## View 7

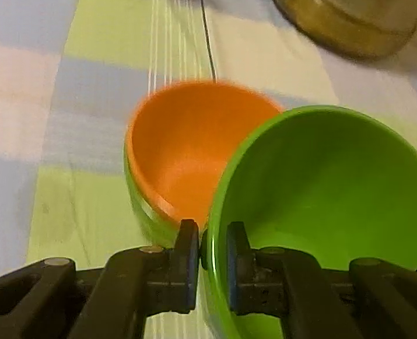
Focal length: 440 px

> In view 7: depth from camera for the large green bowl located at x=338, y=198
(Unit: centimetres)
It's 23.2 centimeters away.
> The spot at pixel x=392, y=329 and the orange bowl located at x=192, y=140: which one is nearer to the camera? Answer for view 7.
The spot at pixel x=392, y=329 is nearer.
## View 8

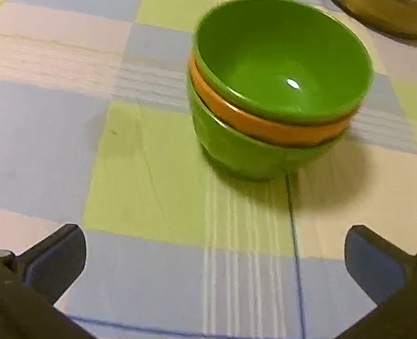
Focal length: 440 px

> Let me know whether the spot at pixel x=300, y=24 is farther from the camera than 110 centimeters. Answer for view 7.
Nope.
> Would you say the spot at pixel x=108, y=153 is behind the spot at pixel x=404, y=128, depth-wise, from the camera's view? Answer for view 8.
Nope.
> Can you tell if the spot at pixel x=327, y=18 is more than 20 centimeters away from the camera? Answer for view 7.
Yep.
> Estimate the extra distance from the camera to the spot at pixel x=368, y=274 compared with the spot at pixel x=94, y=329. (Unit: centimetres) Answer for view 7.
Depth difference is 2.3 centimeters.
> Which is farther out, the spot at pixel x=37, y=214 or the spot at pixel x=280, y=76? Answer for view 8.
The more distant is the spot at pixel x=280, y=76.
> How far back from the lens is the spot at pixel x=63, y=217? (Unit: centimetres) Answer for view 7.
The depth is 34.7 centimeters.
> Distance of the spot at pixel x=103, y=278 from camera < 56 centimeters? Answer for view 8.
Yep.
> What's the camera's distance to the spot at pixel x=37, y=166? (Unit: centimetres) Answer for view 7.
36.4 centimeters, roughly.
